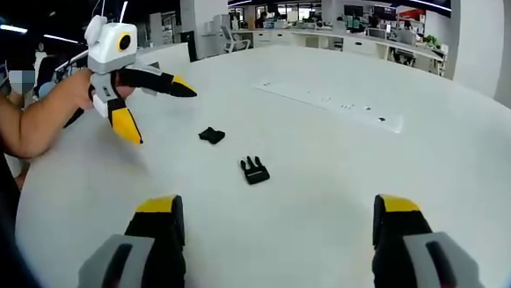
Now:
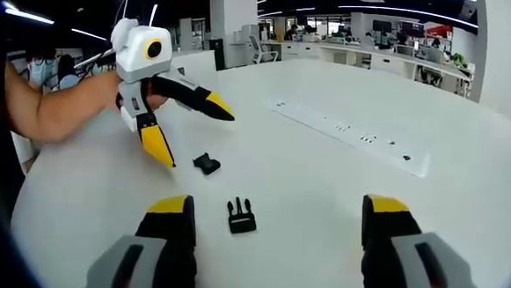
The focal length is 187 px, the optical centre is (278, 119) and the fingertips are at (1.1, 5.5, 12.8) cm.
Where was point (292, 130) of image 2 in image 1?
[281, 104]
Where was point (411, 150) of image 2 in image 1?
[386, 113]
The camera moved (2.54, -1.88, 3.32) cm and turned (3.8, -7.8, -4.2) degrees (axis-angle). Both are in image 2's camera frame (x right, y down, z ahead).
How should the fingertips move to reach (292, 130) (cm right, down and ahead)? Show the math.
Same point in image 1: (281, 104)
Lens distortion: small
Corrected for the turn = (281, 104) rotated by (-3.8, 7.8, 4.2) degrees = (307, 118)
Disparity in x = 307 - 292 = 15 px
Pixels from centre = 307 - 278 = 29 px
Depth = (focal length · move right - pixels from centre · move ahead) / disparity = (187 · 2.54 - 29 · 3.32) / 15 = (474.98 - 96.28) / 15 = 378.7 / 15 = 25.2 cm
Right of the camera = (x - centre x) · depth / focal length = (292 - 278) · 25.2 / 187 = 1.9 cm
Down from the camera = (y - centre y) · depth / focal length = (130 - 119) · 25.2 / 187 = 1.5 cm
Offset = (right, down, depth) - fingertips = (1.9, 1.5, 25.2) - (1.1, 5.5, 12.8) = (0.8, -4.0, 12.4) cm
Between the fingers? no
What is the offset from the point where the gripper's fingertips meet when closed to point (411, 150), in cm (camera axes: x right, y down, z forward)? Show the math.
Same point in image 1: (386, 113)
Lens distortion: too large to triangulate
Depth ≈ 19.5 cm
Right of the camera ≈ 17.3 cm
Down from the camera ≈ 4.0 cm
Offset = (right, down, depth) - fingertips = (17.3, 4.0, 19.5) - (1.1, 5.5, 12.8) = (16.2, -1.5, 6.7) cm
Between the fingers? no
